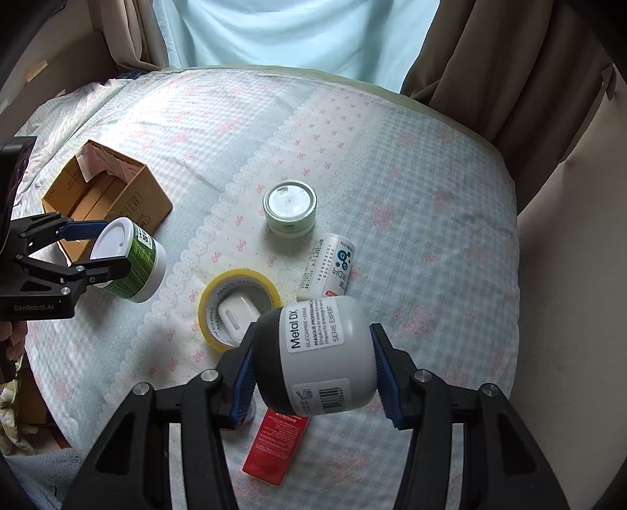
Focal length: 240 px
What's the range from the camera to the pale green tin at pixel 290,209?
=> That's 28.8 cm.
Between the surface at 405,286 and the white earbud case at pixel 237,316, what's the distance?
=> Roughly 20.6 cm.
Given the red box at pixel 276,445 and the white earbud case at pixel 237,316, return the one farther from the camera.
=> The white earbud case is farther.
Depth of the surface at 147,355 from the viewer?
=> Its depth is about 24.4 cm.
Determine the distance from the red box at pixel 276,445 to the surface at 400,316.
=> Looks like 20.2 cm.
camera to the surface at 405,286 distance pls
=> Around 28.8 cm.
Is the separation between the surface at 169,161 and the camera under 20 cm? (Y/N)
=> N
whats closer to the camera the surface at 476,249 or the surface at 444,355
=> The surface at 444,355 is nearer.
